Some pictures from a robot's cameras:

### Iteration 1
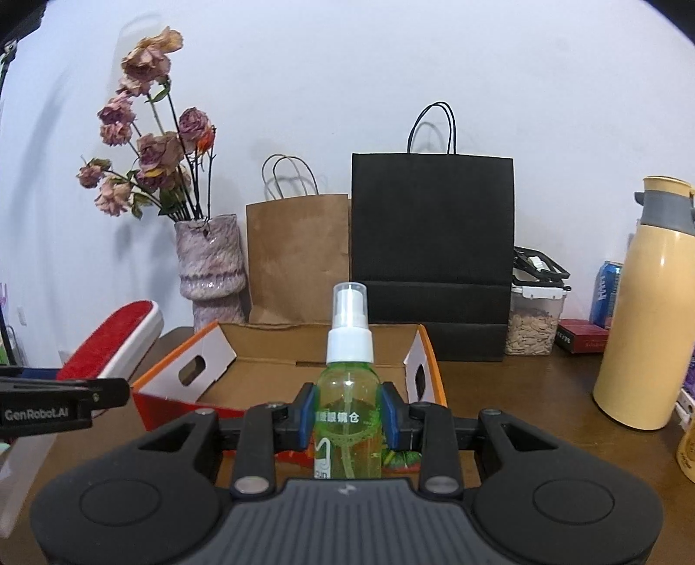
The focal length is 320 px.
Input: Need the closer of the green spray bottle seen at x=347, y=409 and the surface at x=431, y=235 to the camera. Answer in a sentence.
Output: Of the green spray bottle seen at x=347, y=409 and the surface at x=431, y=235, the shallower in depth is the green spray bottle seen at x=347, y=409.

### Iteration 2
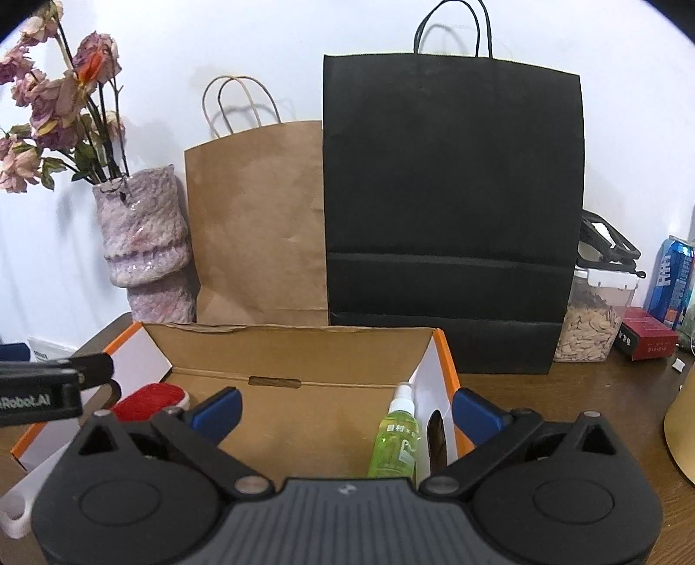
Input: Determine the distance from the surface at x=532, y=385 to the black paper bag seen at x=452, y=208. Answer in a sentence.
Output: The actual distance between the surface at x=532, y=385 and the black paper bag seen at x=452, y=208 is close to 21.0 centimeters.

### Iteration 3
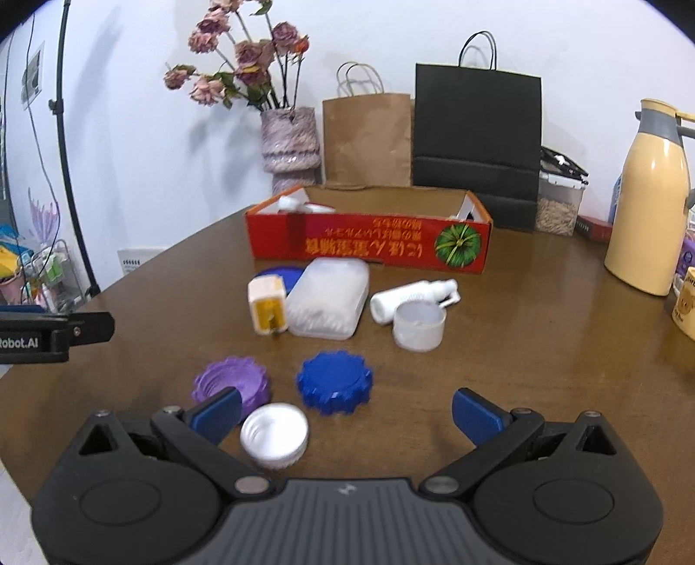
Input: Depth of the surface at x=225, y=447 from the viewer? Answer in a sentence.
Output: In camera coordinates, the surface at x=225, y=447 has a depth of 19.1 centimeters.
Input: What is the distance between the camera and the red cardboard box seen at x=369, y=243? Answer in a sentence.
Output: Relative to the camera, the red cardboard box seen at x=369, y=243 sits at a depth of 41.5 centimeters.
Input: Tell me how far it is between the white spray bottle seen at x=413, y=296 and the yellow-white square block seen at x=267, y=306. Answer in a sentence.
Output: The estimated distance from the yellow-white square block seen at x=267, y=306 to the white spray bottle seen at x=413, y=296 is 13.6 centimeters.
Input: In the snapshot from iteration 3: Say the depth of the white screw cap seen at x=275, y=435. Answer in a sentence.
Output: The white screw cap seen at x=275, y=435 lies at roughly 18.4 centimeters from the camera.
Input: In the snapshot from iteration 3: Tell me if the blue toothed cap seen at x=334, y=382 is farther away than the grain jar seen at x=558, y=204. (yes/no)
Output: No.
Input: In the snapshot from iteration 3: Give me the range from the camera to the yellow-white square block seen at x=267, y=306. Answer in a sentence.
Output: The camera is separated from the yellow-white square block seen at x=267, y=306 by 28.6 centimeters.
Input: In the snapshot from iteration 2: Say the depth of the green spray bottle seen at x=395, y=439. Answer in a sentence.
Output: Seen from the camera, the green spray bottle seen at x=395, y=439 lies at a depth of 23.1 centimeters.
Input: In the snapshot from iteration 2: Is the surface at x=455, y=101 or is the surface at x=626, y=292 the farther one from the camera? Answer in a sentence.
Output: In terms of distance to the camera, between the surface at x=455, y=101 and the surface at x=626, y=292 the larger belongs to the surface at x=626, y=292.
